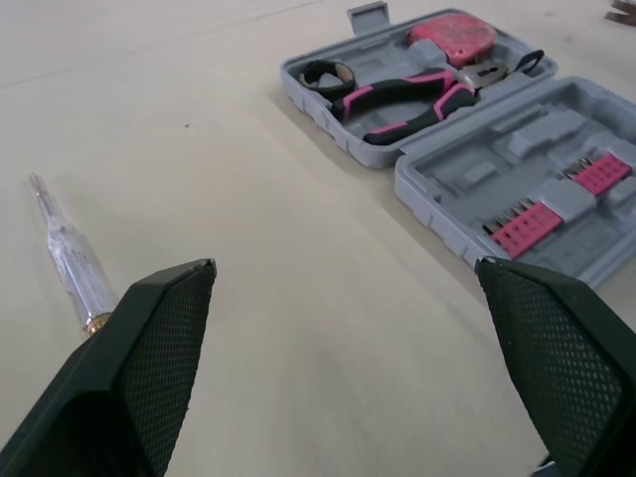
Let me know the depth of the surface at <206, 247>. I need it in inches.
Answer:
8.0
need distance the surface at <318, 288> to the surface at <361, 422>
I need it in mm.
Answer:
63
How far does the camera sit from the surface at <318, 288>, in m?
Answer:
0.190
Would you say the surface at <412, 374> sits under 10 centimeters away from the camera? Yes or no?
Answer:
no
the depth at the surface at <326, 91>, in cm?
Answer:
26.8
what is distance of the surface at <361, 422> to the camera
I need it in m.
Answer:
0.155
